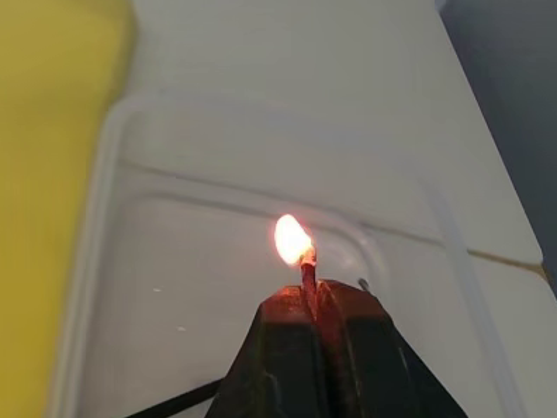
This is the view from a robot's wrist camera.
Has the point at (341, 297) got more than 130 mm of space between it and the camera? (yes/no) -> no
Camera-to-point at (373, 391) range? -> The camera is 64 mm from the point at (373, 391).
For this image, determine the depth of the point at (445, 391). -> 68 mm.
At what distance from the camera does the point at (235, 400) appear? -> Around 66 mm.
What's the depth of the point at (279, 379) in this frame? -> Looks like 66 mm.
How far does the camera sit from the point at (274, 404)? -> 63 mm, roughly.
How far apart are the point at (166, 417) and the point at (235, 400) in real space, point to point? -> roughly 128 mm
